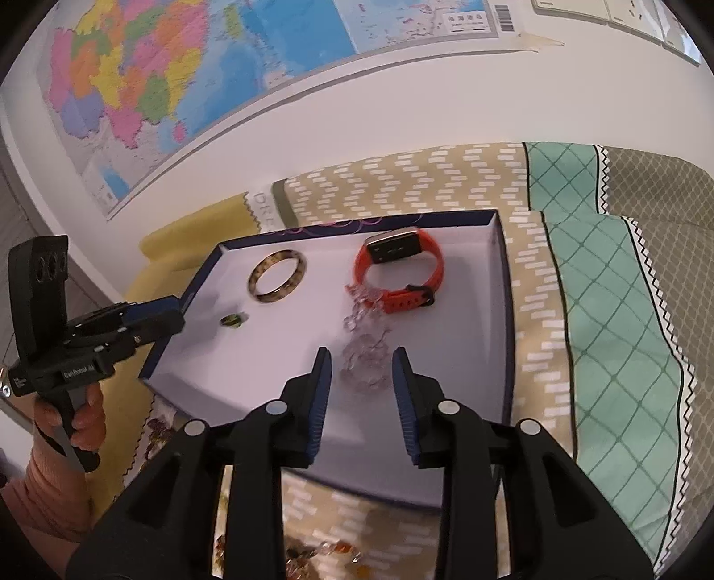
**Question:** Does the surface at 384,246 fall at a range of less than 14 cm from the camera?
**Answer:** No.

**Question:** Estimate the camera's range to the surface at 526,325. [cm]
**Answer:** The camera is 14.5 cm from the surface at 526,325.

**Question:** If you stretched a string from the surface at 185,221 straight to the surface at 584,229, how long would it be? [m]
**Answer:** Best guess: 0.558 m.

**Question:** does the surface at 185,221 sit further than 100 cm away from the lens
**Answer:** No.

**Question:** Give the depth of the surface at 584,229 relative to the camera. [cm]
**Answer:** Somewhere near 16.1 cm.

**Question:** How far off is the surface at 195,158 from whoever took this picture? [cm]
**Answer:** I'd estimate 32.4 cm.

